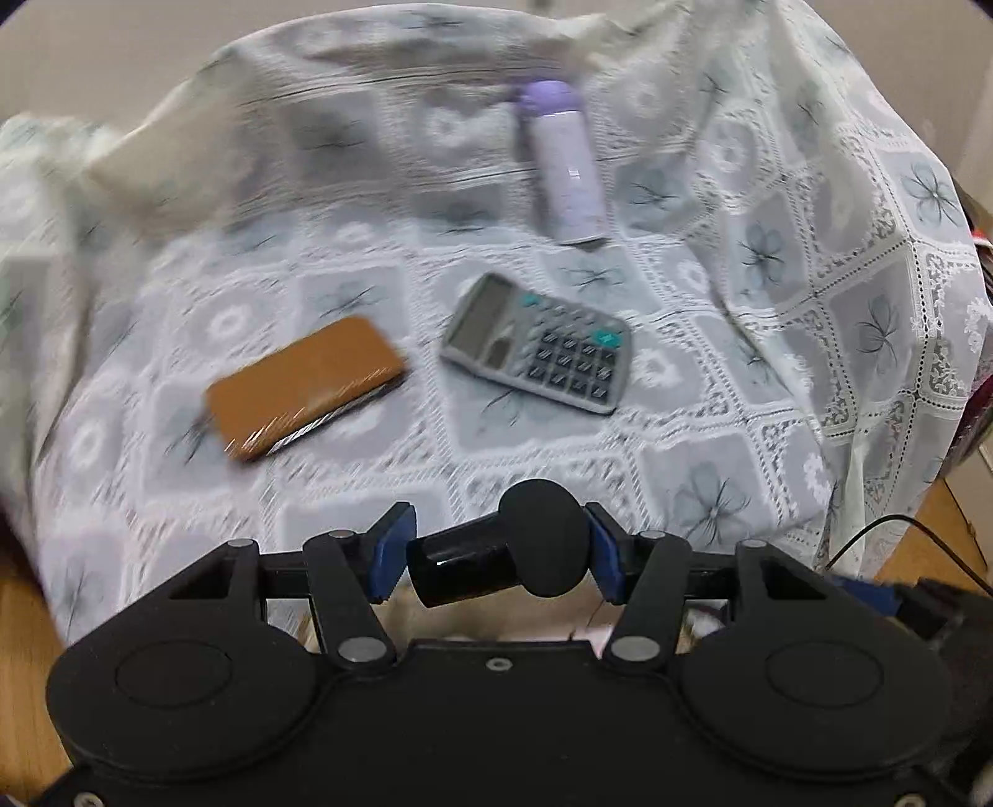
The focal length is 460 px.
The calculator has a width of 15 cm.
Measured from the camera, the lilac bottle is 41 cm away.
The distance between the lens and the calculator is 37 cm.
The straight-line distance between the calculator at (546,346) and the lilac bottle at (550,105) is 27 cm.
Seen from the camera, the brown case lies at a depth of 33 cm.
